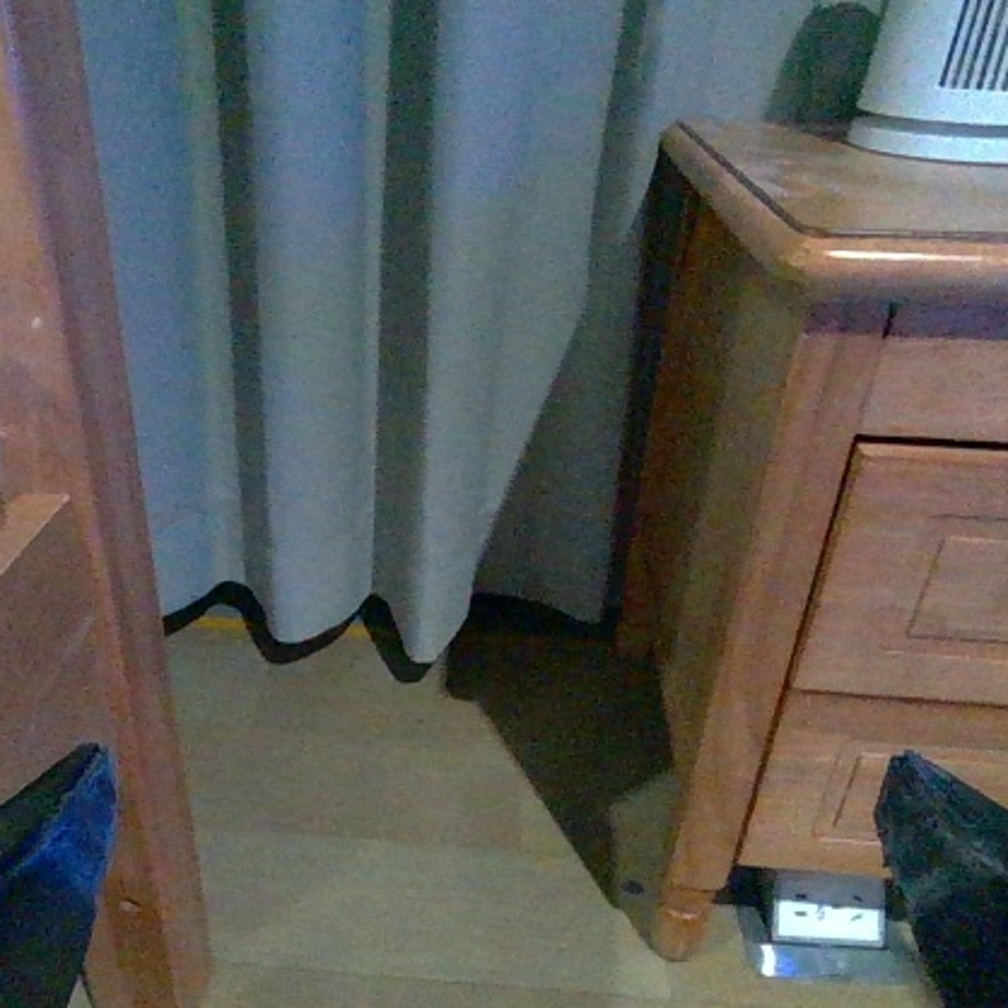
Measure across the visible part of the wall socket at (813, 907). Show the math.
Real span ~ 7.8 cm
Edge pixels: (773, 905), (883, 912)
Apparent span = sqrt((883 - 773)**2 + (912 - 905)**2) = 110 px
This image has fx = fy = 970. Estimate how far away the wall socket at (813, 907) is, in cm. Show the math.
Depth = focal length * real span / apparent span = 970 * 7.8 / 110 = 68.8 cm
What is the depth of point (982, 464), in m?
0.457
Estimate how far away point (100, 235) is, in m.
0.411
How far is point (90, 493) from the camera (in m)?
0.409
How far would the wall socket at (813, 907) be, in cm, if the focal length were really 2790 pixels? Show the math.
Depth = focal length * real span / apparent span = 2790 * 7.8 / 110 = 197.8 cm
